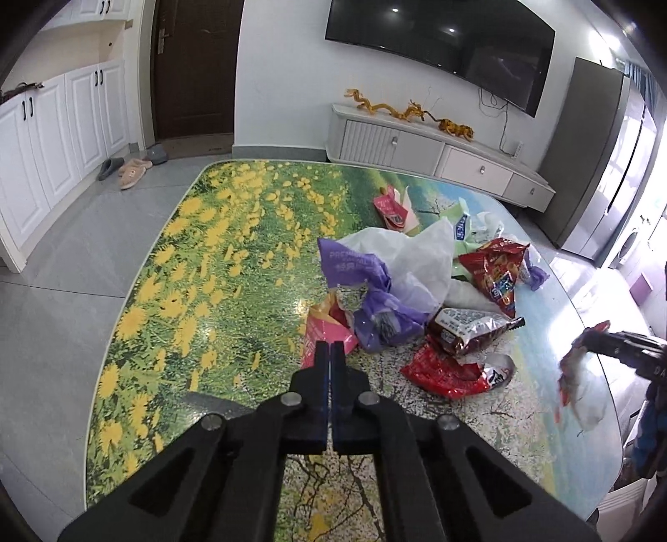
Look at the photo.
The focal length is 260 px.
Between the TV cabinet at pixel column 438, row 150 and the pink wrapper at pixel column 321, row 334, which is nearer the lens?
pink wrapper
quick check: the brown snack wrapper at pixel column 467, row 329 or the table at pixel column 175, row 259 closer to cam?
brown snack wrapper
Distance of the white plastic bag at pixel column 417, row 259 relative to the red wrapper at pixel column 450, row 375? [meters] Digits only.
0.093
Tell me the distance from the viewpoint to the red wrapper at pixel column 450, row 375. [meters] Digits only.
0.167
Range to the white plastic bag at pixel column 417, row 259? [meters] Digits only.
0.188
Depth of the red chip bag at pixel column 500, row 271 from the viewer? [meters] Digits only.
0.211
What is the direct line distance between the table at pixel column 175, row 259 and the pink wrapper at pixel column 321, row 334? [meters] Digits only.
0.171
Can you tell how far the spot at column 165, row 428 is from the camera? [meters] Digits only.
0.124
